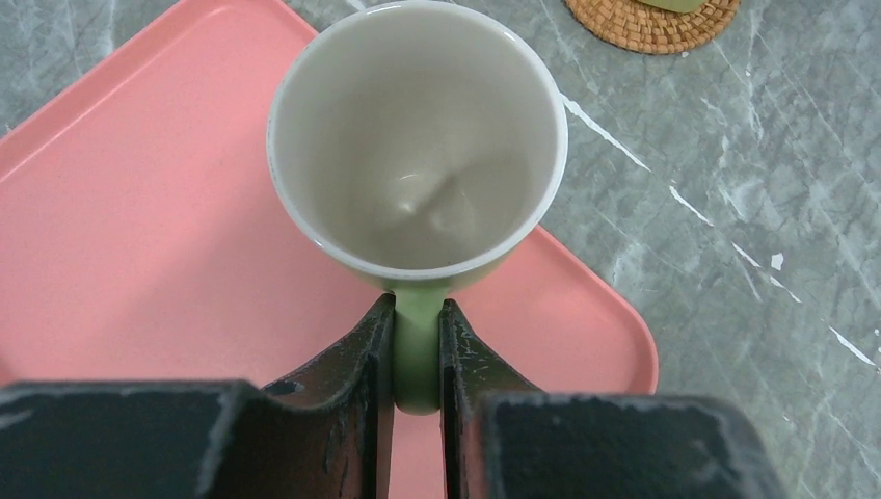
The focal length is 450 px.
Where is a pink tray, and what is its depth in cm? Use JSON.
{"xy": [169, 283], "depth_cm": 21.2}
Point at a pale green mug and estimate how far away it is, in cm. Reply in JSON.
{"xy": [417, 139], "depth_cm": 17.3}
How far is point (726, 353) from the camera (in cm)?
20.9
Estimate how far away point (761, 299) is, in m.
0.215
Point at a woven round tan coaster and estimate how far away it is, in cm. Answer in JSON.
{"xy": [649, 30], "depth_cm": 24.3}
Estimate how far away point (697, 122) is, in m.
0.237
